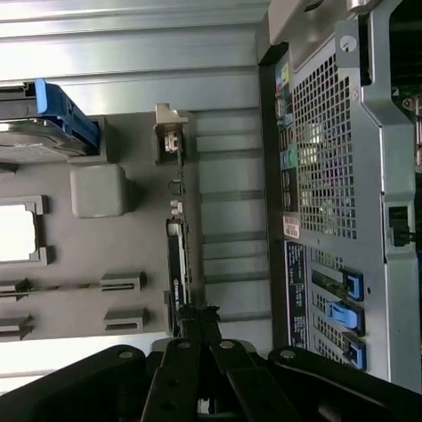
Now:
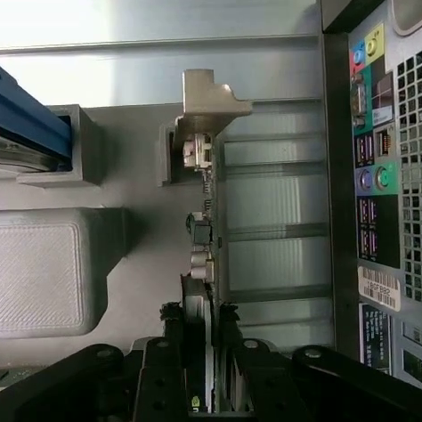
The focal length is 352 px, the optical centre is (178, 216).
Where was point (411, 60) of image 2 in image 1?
[298, 86]
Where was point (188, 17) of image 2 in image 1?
[172, 54]
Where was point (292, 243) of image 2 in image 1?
[242, 203]
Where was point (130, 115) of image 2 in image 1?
[134, 119]
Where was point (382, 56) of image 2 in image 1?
[288, 82]
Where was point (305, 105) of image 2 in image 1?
[251, 111]
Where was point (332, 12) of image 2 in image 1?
[261, 53]
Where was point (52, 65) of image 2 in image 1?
[82, 87]
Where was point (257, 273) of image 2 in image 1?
[220, 223]
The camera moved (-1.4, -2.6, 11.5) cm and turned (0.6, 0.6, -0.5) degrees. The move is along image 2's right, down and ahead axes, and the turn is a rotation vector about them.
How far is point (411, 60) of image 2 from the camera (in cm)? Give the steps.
In image 1: (298, 86)
Lens distortion: too large to triangulate
Estimated depth: about 15.5 cm
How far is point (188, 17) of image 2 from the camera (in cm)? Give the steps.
In image 1: (172, 54)
Lens distortion: small
Without the rotation = (172, 54) rotated by (-0.6, -0.6, 0.5) degrees = (170, 58)
Parallax in y = 58 - 17 = 41 px
Pixels from centre = 58 - 216 = -158 px
Depth = (focal length * move down - pixels from centre * move ahead) / parallax = (352 * (-2.6) - (-158) * 11.5) / 41 = (-915.2 - (-1817)) / 41 = 901.8 / 41 = 22.0 cm
